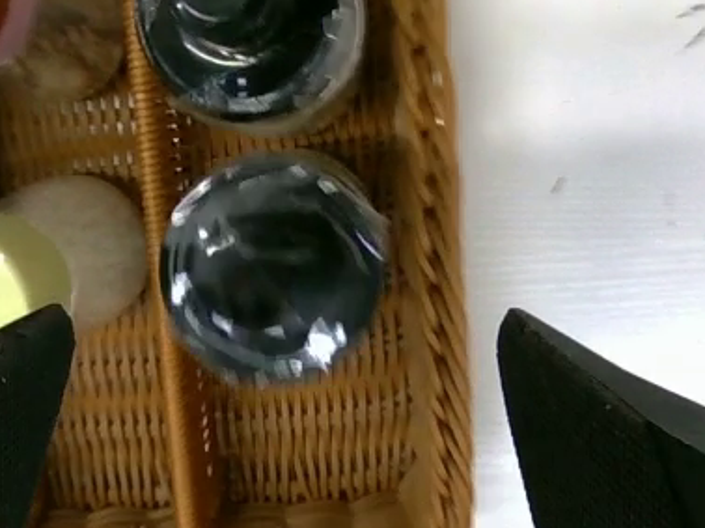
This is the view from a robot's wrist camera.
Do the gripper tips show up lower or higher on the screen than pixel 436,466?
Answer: higher
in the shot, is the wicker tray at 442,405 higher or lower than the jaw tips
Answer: lower
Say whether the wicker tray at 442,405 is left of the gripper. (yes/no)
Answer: no
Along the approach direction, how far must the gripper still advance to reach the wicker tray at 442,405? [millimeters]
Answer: 40
